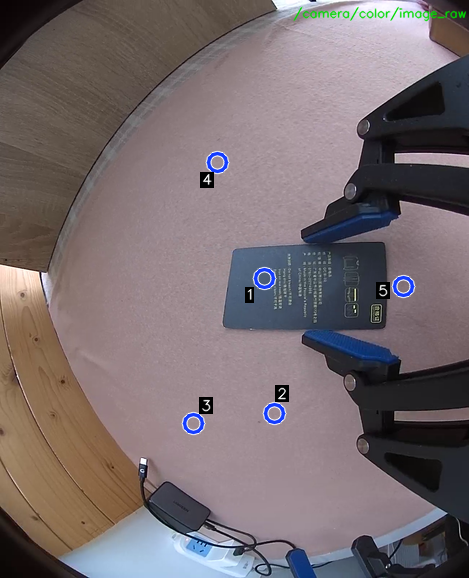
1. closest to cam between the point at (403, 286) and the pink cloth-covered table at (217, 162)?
The point at (403, 286).
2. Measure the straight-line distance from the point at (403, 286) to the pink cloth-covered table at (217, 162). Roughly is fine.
15 cm.
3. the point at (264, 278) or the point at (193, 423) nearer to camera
The point at (264, 278).
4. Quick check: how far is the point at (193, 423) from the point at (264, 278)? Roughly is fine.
13 cm.
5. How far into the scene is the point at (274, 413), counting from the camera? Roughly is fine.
13 cm.
